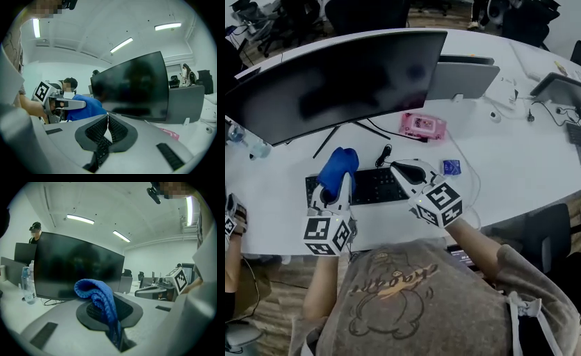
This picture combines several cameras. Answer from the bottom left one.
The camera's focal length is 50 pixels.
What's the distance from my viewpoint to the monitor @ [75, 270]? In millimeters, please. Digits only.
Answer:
246
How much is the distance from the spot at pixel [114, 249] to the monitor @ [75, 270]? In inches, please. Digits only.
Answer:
154.0
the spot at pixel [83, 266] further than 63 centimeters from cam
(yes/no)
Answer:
No
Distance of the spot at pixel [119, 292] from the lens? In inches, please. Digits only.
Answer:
22.9
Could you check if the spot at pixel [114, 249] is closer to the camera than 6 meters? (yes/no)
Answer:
Yes
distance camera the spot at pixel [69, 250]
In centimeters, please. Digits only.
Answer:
21.9
